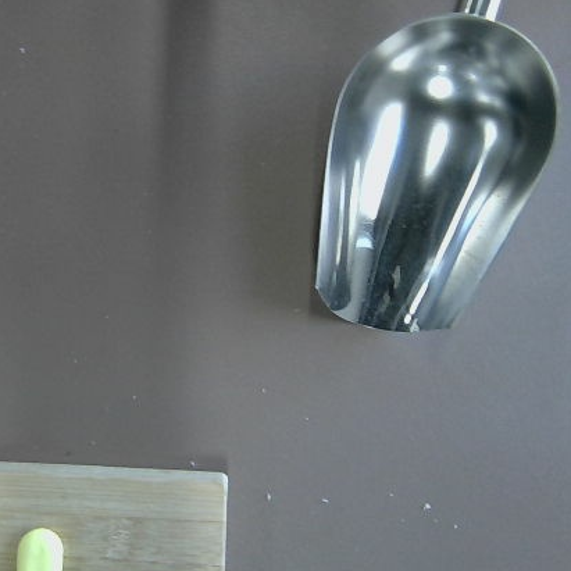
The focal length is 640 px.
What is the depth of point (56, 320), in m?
0.338
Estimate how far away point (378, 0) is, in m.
0.326
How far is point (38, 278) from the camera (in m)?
0.338
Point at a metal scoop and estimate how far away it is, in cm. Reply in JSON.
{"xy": [442, 135], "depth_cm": 30.3}
